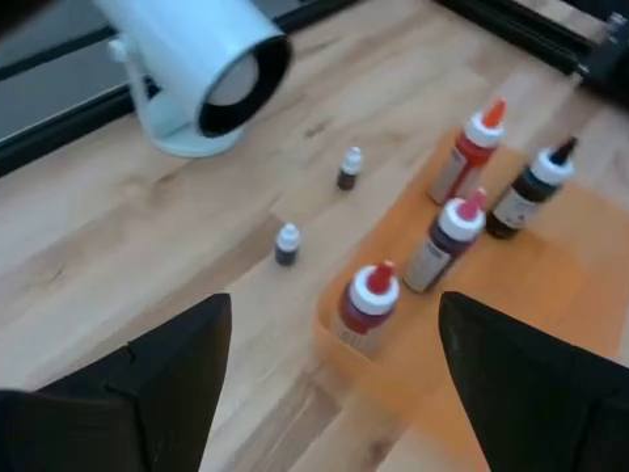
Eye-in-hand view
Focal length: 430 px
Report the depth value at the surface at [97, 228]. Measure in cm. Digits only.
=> 36.7
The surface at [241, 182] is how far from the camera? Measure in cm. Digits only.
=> 41.8
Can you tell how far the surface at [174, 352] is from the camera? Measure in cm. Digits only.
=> 7.1
